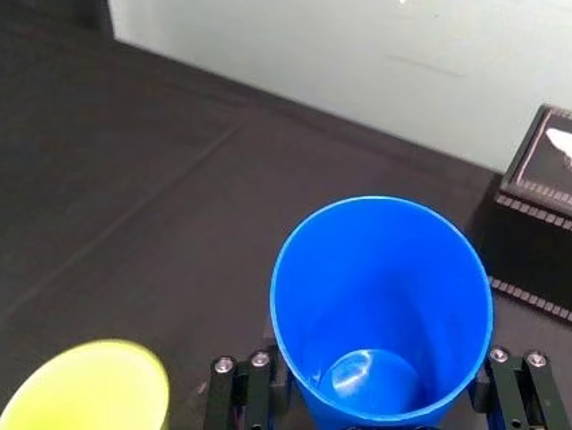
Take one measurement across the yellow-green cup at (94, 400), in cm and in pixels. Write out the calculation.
Physical size ≈ 6.3 cm
Edge pixels: (10, 400), (169, 400)
Apparent size = 169 - 10 = 159 px
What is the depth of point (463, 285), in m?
0.16
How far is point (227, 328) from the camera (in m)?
0.34
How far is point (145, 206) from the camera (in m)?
0.43
